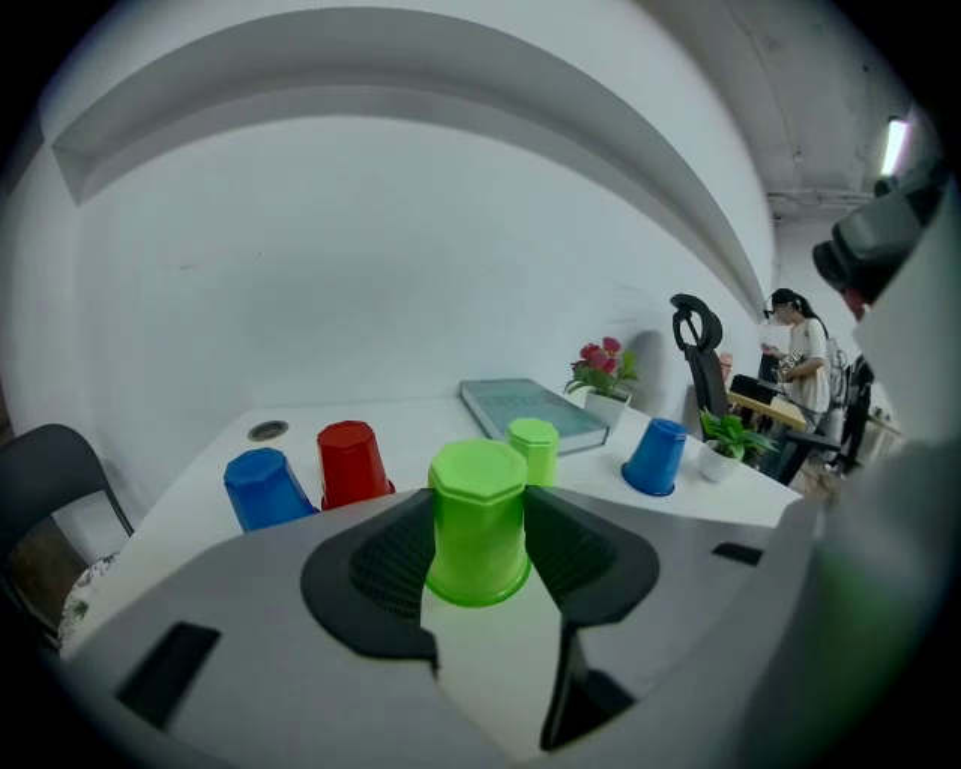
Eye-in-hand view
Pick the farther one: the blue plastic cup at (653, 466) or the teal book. That's the teal book.
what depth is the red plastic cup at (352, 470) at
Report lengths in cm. Estimated at 16.3 cm.
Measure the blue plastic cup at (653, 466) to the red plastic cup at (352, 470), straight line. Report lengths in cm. Straight line: 30.7 cm.
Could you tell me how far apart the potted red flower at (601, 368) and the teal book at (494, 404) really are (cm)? Roughly 18.1 cm.
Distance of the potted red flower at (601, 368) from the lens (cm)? Close to 33.2 cm.
